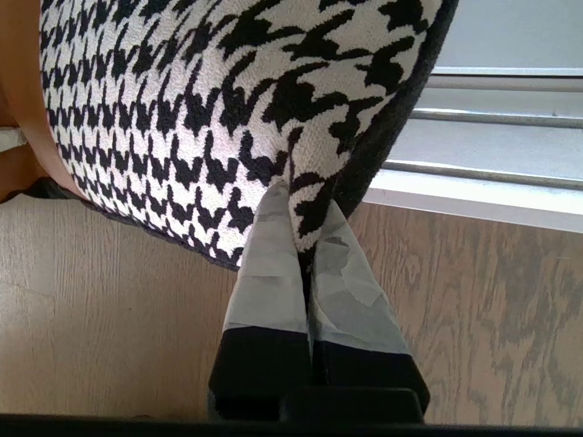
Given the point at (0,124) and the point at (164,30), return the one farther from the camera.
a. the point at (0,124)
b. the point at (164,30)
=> a.
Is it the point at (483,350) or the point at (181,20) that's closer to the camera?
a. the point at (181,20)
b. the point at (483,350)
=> a.
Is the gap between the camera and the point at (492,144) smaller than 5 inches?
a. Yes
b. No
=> b.
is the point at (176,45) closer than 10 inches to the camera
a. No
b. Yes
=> b.
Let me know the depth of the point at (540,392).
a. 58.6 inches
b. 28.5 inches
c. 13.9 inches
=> c.
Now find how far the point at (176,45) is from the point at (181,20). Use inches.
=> 0.4 inches.
